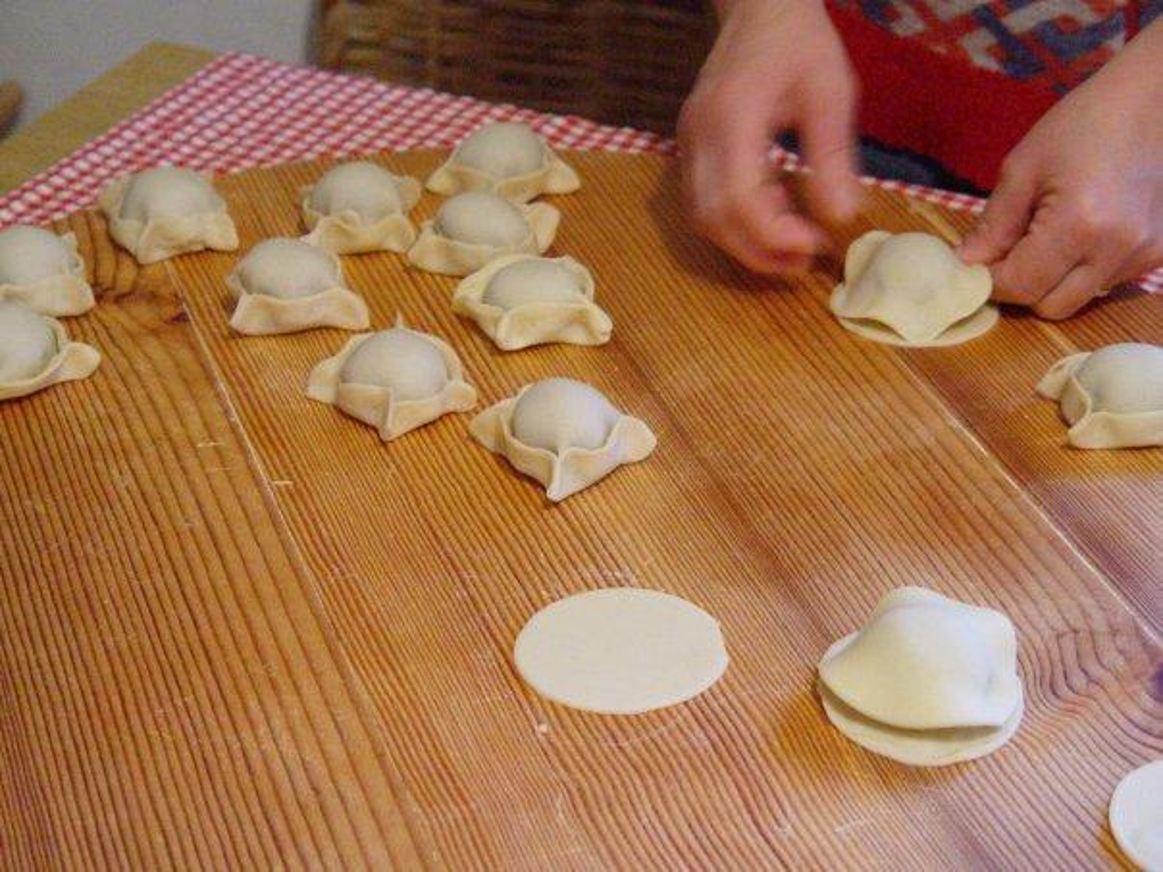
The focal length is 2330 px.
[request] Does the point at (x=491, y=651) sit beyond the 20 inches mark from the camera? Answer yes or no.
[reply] yes
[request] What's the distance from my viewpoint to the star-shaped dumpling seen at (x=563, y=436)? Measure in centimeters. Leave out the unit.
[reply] 92.4
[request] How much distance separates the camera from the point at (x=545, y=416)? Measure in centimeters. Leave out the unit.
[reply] 92.9
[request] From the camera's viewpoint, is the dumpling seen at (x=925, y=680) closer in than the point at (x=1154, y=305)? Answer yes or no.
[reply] yes
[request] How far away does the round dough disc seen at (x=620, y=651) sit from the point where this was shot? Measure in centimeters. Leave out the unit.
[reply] 86.0
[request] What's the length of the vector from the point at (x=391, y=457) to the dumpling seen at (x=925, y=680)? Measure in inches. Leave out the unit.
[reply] 9.8
